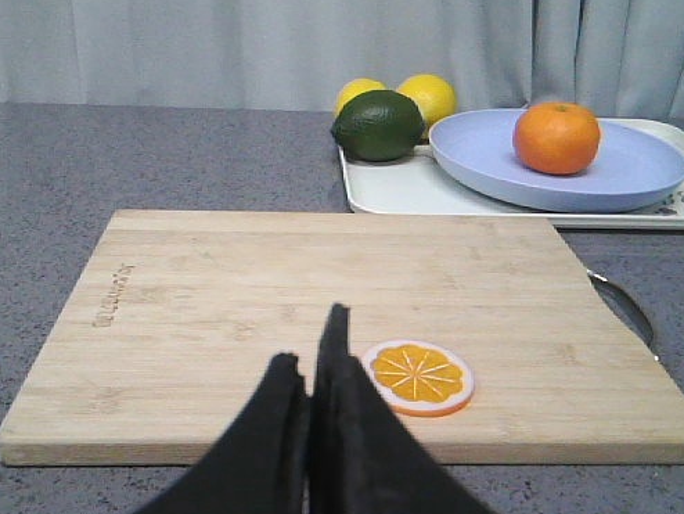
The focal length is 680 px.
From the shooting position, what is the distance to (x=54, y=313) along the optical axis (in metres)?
0.41

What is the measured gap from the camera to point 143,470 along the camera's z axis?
30.8 cm

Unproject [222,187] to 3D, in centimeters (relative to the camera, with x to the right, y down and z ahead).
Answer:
(-10.6, -6.1, 59.8)

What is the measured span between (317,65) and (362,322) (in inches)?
18.88

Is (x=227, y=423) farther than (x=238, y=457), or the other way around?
(x=227, y=423)

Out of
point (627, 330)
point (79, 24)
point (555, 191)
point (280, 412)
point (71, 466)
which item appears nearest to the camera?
point (280, 412)

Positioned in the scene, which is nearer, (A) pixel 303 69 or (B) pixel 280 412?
(B) pixel 280 412

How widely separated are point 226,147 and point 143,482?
44.2 cm

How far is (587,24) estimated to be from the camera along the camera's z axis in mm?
791

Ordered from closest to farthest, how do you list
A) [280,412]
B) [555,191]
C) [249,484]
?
[249,484] < [280,412] < [555,191]

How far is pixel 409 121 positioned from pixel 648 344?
31.0 cm

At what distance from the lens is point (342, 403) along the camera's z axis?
0.10 meters

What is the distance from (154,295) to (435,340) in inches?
6.63

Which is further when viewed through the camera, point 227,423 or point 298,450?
point 227,423

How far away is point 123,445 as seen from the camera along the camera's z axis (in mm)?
303

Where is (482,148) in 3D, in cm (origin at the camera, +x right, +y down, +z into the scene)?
(13.9, -10.7, 67.8)

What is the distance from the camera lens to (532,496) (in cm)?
30.7

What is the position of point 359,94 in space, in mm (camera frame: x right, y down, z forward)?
(17, -157, 655)

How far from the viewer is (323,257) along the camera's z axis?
0.46 metres

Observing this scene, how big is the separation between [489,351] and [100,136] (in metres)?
0.50

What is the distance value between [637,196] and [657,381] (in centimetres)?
22.8

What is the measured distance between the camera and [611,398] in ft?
1.14

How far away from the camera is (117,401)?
12.74 inches
